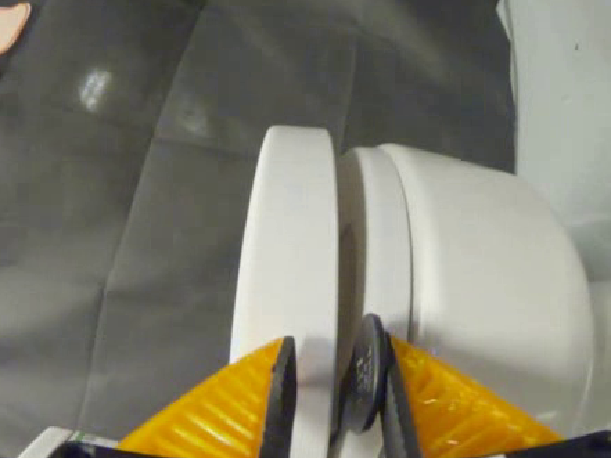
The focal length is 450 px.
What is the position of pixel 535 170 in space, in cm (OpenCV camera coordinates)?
(41.7, -11.1, 74.4)

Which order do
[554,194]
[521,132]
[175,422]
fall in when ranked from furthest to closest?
[521,132] → [554,194] → [175,422]

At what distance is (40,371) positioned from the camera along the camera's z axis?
69.0 centimetres

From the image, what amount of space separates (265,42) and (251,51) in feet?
0.125

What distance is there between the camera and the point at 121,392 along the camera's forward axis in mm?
706

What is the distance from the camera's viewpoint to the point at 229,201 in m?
0.776

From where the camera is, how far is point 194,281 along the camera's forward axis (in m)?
0.751

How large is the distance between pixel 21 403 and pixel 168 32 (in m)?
0.882

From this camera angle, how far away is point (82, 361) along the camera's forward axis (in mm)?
705

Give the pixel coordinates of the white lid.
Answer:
[287,233]

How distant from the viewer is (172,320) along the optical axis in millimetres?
738

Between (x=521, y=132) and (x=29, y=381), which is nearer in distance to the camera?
(x=29, y=381)

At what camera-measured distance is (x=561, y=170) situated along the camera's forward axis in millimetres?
661

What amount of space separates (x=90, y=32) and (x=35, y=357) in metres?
0.726

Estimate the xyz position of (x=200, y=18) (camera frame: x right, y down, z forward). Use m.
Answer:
(-0.225, -0.483, 0.816)

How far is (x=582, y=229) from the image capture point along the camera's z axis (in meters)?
0.598

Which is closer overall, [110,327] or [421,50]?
[110,327]

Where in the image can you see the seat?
[377, 233]

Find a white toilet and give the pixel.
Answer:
(481,260)

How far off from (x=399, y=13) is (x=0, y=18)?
0.884m
